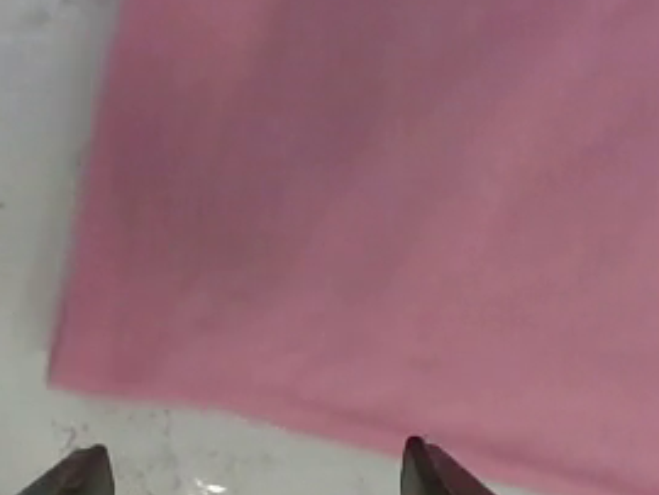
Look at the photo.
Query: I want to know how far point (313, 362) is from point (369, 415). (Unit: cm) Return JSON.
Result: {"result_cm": 1.7}
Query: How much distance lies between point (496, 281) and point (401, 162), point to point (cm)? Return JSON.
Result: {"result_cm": 3.0}
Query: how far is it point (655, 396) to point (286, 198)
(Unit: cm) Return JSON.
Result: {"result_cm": 8.5}
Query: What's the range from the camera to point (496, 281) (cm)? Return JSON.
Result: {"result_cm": 17.8}
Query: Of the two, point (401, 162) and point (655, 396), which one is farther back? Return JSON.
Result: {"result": "point (655, 396)"}
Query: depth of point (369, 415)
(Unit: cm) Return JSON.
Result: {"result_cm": 18.8}
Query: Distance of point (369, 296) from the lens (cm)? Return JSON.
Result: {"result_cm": 17.7}
